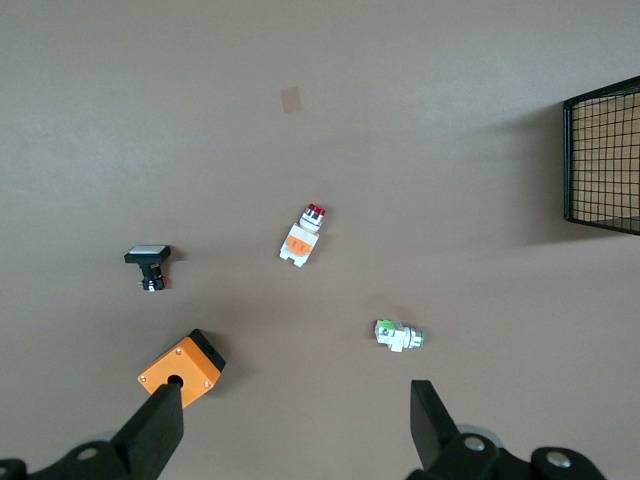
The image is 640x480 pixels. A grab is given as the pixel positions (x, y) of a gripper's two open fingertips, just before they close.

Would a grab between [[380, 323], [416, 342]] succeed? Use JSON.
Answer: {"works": false, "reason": "too_narrow"}

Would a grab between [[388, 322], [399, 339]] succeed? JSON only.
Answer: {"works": false, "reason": "too_narrow"}

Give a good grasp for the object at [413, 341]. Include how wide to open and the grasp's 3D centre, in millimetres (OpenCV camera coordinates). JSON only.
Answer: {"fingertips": [[381, 312], [405, 349]], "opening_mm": 66, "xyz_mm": [100, 122, 546]}

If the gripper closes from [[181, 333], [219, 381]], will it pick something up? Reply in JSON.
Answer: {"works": true}

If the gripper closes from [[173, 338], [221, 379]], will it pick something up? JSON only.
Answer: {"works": true}

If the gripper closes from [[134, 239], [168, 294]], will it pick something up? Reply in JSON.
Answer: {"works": true}

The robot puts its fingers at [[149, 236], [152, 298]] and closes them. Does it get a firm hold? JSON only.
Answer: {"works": true}

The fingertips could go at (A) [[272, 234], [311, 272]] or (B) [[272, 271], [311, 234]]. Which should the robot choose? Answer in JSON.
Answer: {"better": "A", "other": "finger_hits_object"}

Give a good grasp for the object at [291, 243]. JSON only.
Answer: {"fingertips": [[286, 223], [323, 243]]}

